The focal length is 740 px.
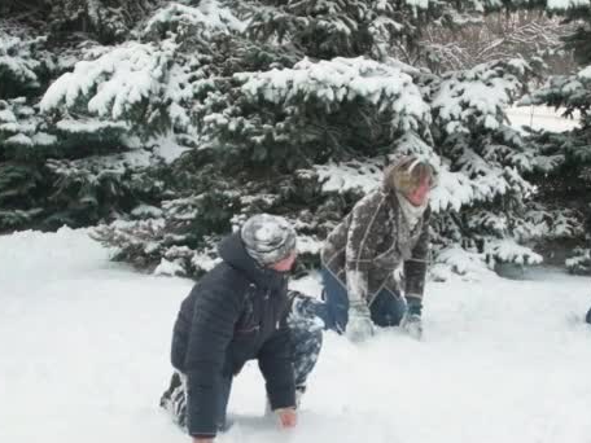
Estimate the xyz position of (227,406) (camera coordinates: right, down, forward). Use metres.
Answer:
(-0.31, 0.85, 3.41)

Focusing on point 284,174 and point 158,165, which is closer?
point 284,174

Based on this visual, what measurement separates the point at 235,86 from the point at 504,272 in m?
3.28

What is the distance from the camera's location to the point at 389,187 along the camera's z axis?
4.49 metres

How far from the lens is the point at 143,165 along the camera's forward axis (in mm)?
10344

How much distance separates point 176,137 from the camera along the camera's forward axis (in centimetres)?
1081

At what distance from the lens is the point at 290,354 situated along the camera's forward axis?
3.29 m

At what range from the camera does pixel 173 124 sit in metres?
7.21

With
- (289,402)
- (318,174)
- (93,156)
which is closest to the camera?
(289,402)

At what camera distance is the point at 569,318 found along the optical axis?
529 centimetres

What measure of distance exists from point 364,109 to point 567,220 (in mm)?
2620

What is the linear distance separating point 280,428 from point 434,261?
162 inches

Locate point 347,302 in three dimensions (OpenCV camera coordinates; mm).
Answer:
(339, 523, 4773)

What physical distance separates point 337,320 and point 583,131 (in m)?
4.64

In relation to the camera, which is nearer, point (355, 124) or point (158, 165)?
point (355, 124)

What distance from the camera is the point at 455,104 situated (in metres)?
6.89

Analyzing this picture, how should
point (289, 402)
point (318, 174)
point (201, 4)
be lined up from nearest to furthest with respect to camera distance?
point (289, 402)
point (318, 174)
point (201, 4)

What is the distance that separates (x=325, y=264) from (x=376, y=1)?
3166 millimetres

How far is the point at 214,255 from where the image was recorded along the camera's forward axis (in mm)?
7027

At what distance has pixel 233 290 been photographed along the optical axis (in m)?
2.80

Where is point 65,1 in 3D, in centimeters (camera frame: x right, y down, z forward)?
(-323, -308, 1037)

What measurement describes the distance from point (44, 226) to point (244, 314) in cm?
834

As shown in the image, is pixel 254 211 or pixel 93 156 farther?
pixel 93 156
